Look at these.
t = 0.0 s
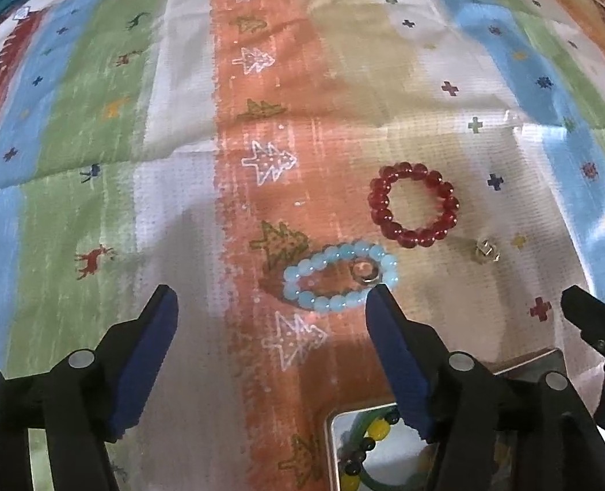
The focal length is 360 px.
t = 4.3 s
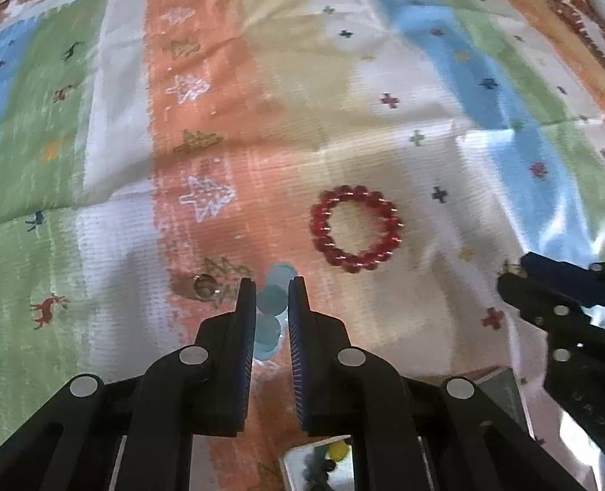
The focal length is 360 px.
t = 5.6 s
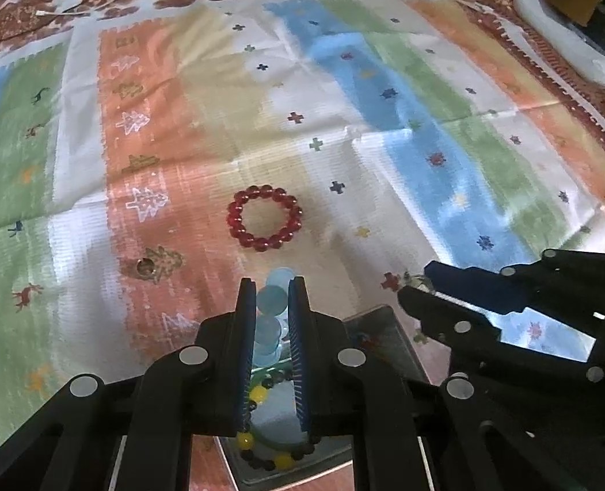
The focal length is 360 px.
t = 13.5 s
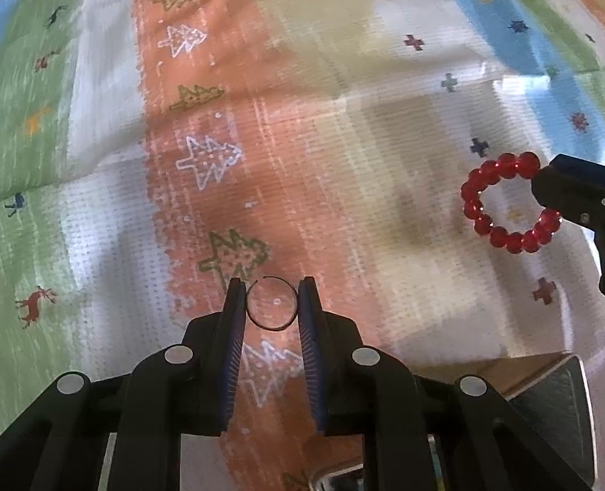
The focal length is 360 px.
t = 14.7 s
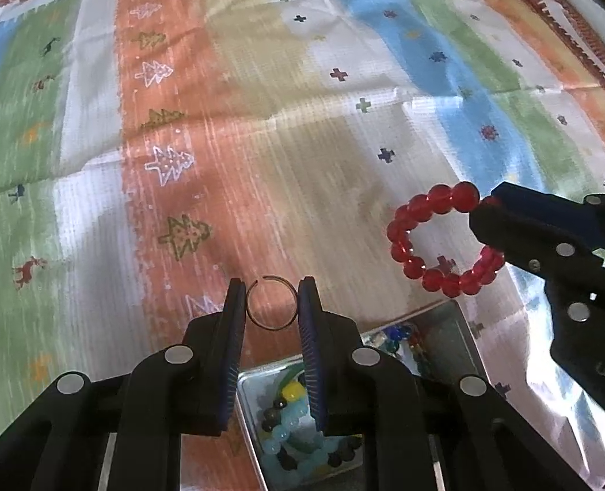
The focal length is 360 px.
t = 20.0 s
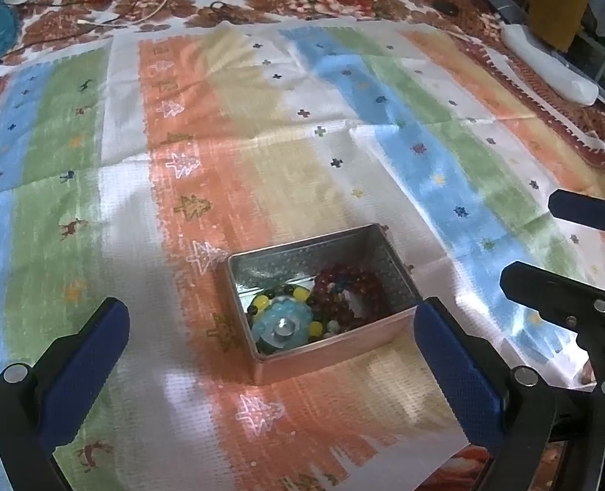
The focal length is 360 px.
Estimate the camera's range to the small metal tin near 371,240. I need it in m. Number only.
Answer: 0.327
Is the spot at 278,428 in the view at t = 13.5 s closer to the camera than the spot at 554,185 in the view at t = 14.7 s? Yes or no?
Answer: yes
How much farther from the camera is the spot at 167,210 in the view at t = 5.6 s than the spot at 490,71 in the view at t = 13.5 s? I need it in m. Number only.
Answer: 0.087
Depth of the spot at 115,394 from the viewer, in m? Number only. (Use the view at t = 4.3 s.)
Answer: 0.069
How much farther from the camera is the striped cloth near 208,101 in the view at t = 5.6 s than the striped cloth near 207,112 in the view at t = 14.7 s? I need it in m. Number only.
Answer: 0.095
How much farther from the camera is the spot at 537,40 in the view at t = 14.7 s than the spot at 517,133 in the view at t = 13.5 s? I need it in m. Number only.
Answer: 0.246
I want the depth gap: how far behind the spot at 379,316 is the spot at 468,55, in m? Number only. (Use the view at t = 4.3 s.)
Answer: 0.116
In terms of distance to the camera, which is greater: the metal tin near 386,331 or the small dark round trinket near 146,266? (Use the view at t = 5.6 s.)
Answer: small dark round trinket
